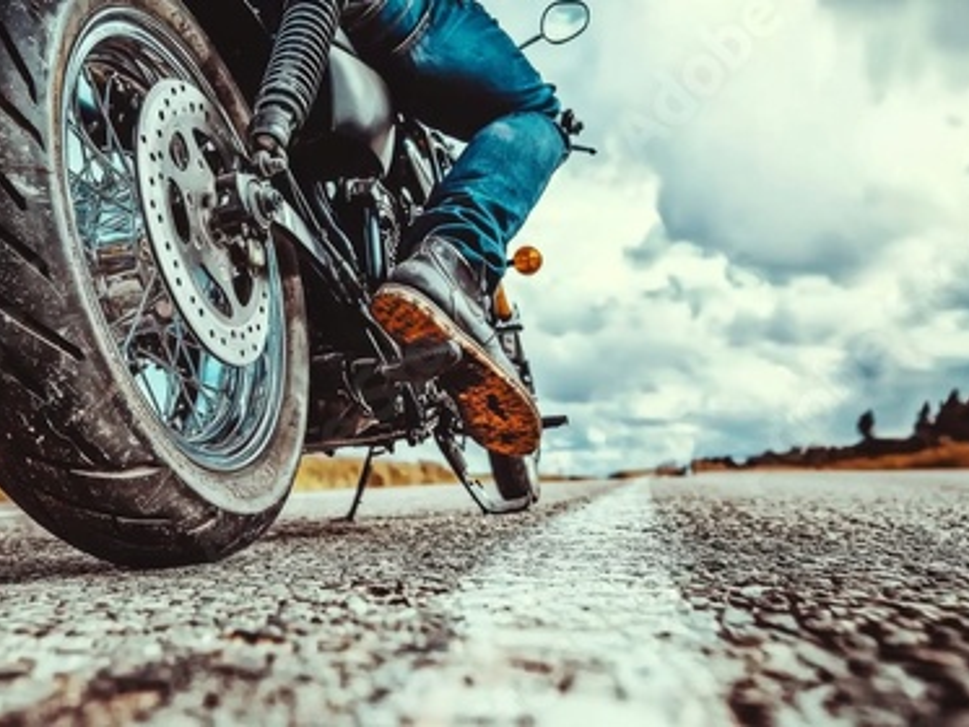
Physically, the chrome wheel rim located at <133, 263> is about 48 cm in length.
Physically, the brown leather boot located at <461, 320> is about 25 cm in length.
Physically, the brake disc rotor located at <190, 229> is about 28 cm in length.
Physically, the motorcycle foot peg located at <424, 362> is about 9 cm in length.
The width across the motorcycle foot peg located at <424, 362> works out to 4 cm.
